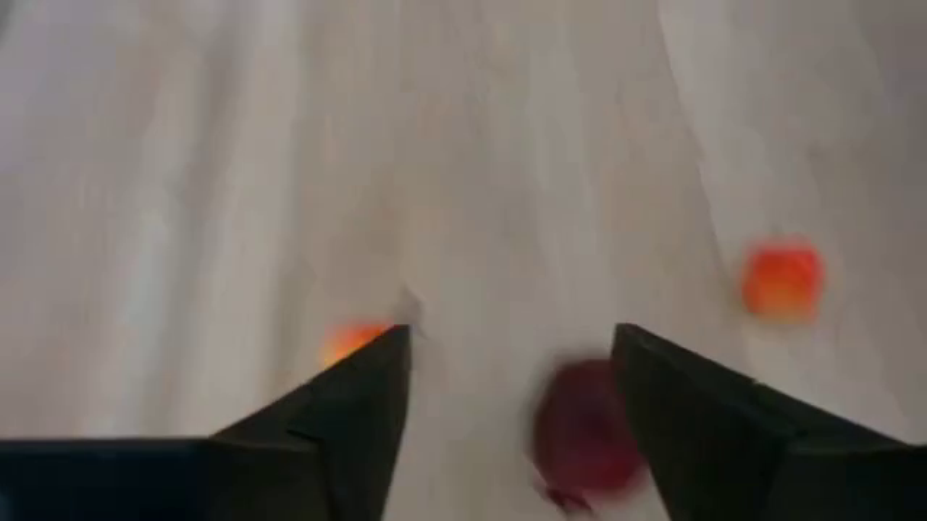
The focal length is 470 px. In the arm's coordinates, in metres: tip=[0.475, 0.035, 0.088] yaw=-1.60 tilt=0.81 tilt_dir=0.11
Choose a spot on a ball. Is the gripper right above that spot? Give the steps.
Ball: at (585, 429)
Going straight down, the gripper lands at: (522, 399)
Error right in the image ≈ 0.023 m
Error up in the image ≈ -0.011 m
Image right, in the arm's axes = (cos(yaw), sin(yaw)) = (cos(-1.60), sin(-1.60)) = (-0.029, -1.000)
Image up, in the arm's axes = (-sin(yaw), cos(yaw)) = (1.000, -0.029)
Move = error right × image right + error up × image up = 0.023 × (-0.029, -1.000) + (-0.011) × (1.000, -0.029) = (-0.012, -0.023) m
New position = tip + move = (0.475, 0.035) + (-0.012, -0.023) = (0.463, 0.012) m
Length of the move = √((-0.012)² + (-0.023)²) = 0.026 m
Lined up (within 0.02 m)? 0.026 ≥ 0.02, so no
